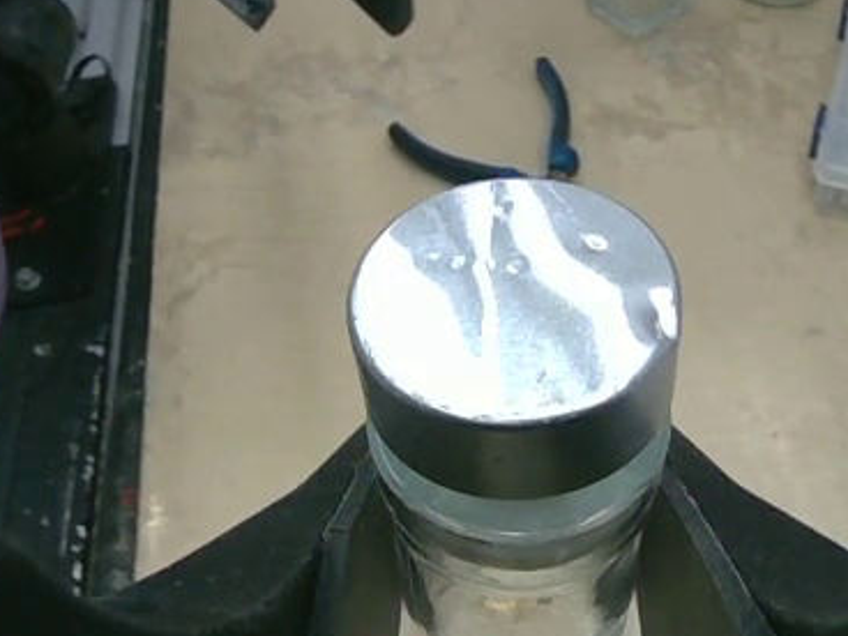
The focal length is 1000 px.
What's the silver cap's width? Answer in cm.
Answer: 3 centimetres.
